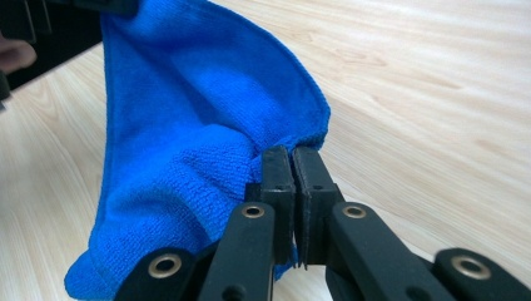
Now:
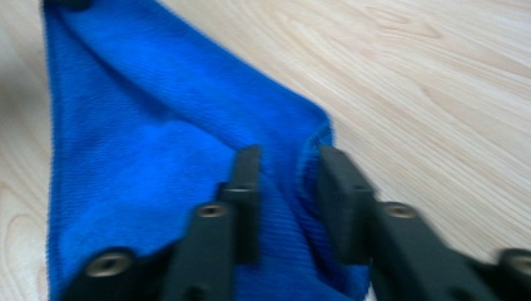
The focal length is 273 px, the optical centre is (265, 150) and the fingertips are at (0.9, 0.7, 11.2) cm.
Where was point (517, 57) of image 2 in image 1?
[435, 73]
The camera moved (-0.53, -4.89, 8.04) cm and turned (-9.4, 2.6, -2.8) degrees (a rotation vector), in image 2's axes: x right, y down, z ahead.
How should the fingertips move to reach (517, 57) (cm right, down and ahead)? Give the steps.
Same point in image 1: (435, 73)
Lens distortion: small
Corrected for the turn = (435, 73) rotated by (9.4, -2.6, 2.8) degrees = (432, 33)
Shift in x = 432 - 517 = -85 px
Pixels from centre = 432 - 265 = 167 px
Depth = (focal length · move right - pixels from centre · move ahead) / shift = (273 · (-0.53) - 167 · 8.04) / (-85) = (-144.69 - 1342.68) / (-85) = -1487.37 / (-85) = 17.5 cm
Right of the camera ≈ 16.3 cm
Down from the camera ≈ -6.0 cm
Offset = (right, down, depth) - fingertips = (16.3, -6.0, 17.5) - (0.9, 0.7, 11.2) = (15.4, -6.7, 6.3) cm
If I closed now, would that point be between the fingertips? no
